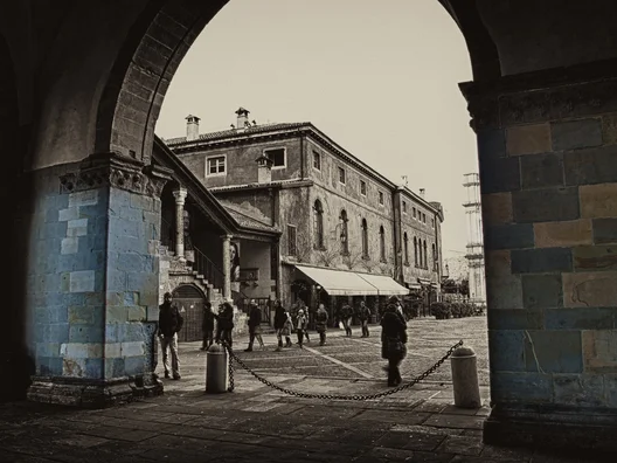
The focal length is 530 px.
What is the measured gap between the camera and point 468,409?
230 inches

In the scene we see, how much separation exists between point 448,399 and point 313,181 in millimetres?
18257

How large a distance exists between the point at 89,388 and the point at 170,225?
12.9m

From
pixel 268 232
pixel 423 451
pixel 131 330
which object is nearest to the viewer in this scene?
pixel 423 451

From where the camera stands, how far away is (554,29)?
4769mm

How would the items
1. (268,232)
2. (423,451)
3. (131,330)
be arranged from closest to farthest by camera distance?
(423,451) < (131,330) < (268,232)

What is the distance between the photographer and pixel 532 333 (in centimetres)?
454

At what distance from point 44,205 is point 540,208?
20.6 feet

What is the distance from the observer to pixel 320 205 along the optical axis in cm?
2535

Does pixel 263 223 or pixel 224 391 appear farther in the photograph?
pixel 263 223

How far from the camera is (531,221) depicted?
4.67 m

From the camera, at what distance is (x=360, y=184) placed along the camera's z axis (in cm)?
3060

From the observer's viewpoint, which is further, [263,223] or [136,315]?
[263,223]

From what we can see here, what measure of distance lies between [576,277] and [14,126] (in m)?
7.51

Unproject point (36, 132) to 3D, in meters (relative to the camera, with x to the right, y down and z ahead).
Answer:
(-3.83, -1.39, 7.61)

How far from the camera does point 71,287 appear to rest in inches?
272

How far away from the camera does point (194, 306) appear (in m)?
18.2

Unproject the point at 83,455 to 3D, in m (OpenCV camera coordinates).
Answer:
(-1.81, 1.80, 4.33)

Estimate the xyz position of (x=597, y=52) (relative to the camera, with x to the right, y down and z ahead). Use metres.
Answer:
(2.53, -1.57, 4.61)

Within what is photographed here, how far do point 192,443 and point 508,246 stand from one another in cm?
326

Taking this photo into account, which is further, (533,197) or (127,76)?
(127,76)

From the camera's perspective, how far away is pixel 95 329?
21.8ft

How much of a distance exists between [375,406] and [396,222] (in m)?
30.0
